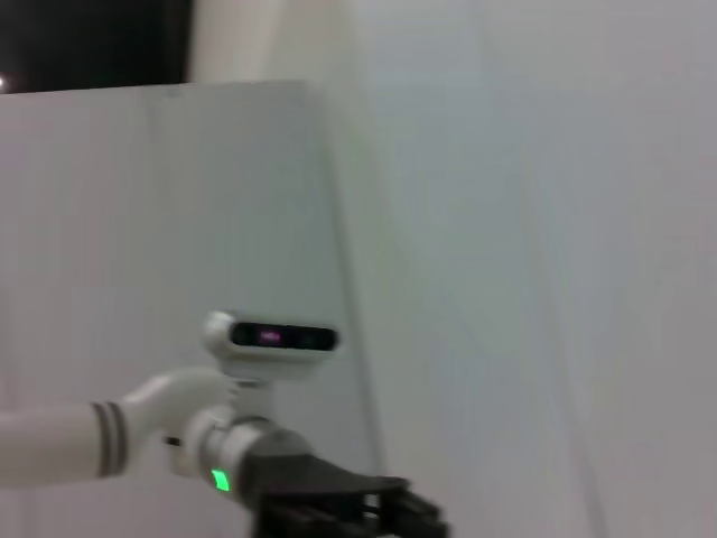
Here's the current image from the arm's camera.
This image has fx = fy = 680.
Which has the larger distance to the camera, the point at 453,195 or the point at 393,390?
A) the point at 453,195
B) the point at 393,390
B
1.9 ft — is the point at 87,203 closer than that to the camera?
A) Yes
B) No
B
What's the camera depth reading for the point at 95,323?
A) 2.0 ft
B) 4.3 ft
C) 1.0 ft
B
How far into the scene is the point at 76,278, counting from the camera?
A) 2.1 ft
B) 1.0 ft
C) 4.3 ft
C
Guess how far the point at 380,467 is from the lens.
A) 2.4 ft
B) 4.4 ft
B
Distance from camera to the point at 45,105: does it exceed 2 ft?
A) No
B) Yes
B
